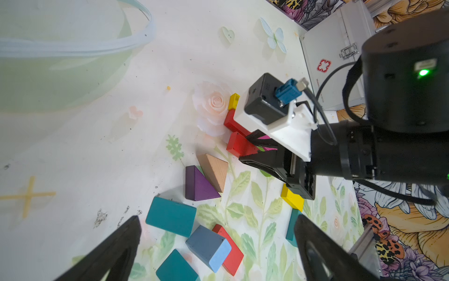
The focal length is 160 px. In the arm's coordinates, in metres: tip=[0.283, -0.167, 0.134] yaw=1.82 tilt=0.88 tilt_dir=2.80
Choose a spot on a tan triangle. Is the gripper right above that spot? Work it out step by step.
Tan triangle: at (214, 167)
Where the gripper would land: (166, 200)
Offset right in the image ≈ 0.060 m
Offset up in the image ≈ 0.037 m
Image right, in the arm's axes = (cos(yaw), sin(yaw)) = (cos(1.82), sin(1.82)) = (-0.247, 0.969)
Image up, in the arm's axes = (-sin(yaw), cos(yaw)) = (-0.969, -0.247)
Move = offset right × image right + offset up × image up = 0.060 × (-0.247, 0.969) + 0.037 × (-0.969, -0.247) = (-0.051, 0.049) m
New position = tip + move = (0.283, -0.167) + (-0.051, 0.049) = (0.232, -0.118) m
Length of the move = √((-0.051)² + 0.049²) = 0.071 m
Lined up (within 0.02 m)? 0.071 ≥ 0.02, so no
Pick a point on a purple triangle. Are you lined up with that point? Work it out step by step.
Purple triangle: at (200, 190)
Where the gripper would land: (166, 200)
Offset right in the image ≈ 0.039 m
Offset up in the image ≈ 0.010 m
Image right, in the arm's axes = (cos(yaw), sin(yaw)) = (cos(1.82), sin(1.82)) = (-0.247, 0.969)
Image up, in the arm's axes = (-sin(yaw), cos(yaw)) = (-0.969, -0.247)
Move = offset right × image right + offset up × image up = 0.039 × (-0.247, 0.969) + 0.010 × (-0.969, -0.247) = (-0.019, 0.035) m
New position = tip + move = (0.283, -0.167) + (-0.019, 0.035) = (0.264, -0.132) m
Length of the move = √((-0.019)² + 0.035²) = 0.040 m
Lined up (within 0.02 m)? 0.040 ≥ 0.02, so no
